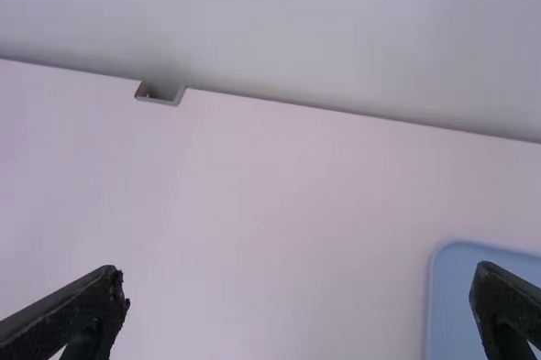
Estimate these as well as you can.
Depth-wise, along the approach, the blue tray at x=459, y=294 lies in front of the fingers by 7.2 inches.
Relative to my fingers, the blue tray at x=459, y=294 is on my right.
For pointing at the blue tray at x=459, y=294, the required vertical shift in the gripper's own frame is down.
